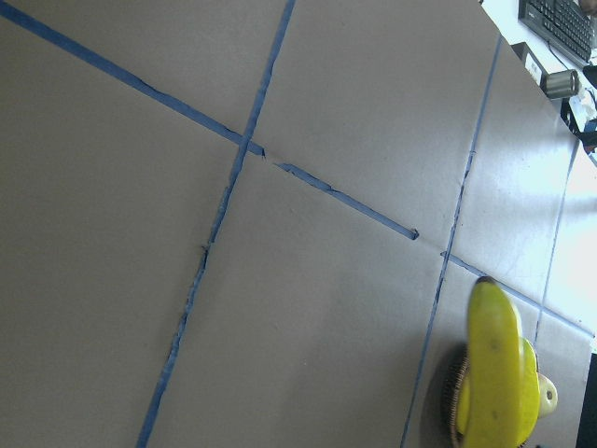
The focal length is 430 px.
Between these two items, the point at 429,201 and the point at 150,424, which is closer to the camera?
the point at 150,424

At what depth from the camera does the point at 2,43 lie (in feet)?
0.97

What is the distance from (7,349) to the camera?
306 mm

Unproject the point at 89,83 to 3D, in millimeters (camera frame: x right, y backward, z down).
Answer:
(-161, -332, -109)

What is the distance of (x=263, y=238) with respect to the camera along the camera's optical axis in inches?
17.44

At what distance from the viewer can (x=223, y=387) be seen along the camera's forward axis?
42.2cm

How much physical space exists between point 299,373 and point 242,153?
0.25 m

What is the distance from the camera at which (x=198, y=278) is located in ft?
1.31

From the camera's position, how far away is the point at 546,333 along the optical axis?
938 mm

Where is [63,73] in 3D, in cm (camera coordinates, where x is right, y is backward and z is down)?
(-17.4, -32.0, -11.3)

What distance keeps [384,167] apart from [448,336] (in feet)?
0.99

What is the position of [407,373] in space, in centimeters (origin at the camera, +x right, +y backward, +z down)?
(15.3, -61.5, 20.9)

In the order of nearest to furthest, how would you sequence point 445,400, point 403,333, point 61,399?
point 61,399, point 403,333, point 445,400

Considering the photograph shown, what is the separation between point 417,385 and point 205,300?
0.38 meters

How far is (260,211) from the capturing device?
440 mm

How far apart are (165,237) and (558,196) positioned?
884 mm

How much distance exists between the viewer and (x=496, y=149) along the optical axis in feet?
2.46

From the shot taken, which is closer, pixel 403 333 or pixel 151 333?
pixel 151 333

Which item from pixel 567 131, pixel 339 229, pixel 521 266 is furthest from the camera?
pixel 567 131

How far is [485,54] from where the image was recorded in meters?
0.71

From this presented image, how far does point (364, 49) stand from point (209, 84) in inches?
8.74

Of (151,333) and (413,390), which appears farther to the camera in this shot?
(413,390)

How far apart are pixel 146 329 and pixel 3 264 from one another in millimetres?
120
